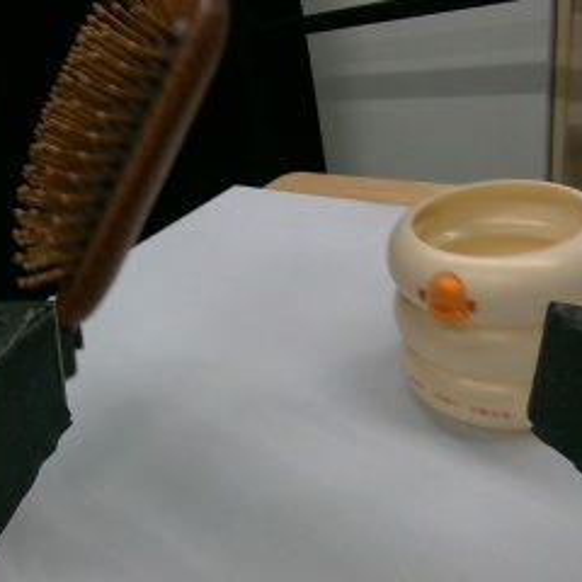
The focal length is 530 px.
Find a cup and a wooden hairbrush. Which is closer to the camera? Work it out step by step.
Cup: at (534, 260), depth ≈ 21.2 cm
Wooden hairbrush: at (137, 69), depth ≈ 16.7 cm
Comparison: 16.7 < 21.2
Closer to the camera: wooden hairbrush
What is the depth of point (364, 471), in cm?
26.4
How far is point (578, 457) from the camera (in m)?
0.09
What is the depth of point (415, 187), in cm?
56.9
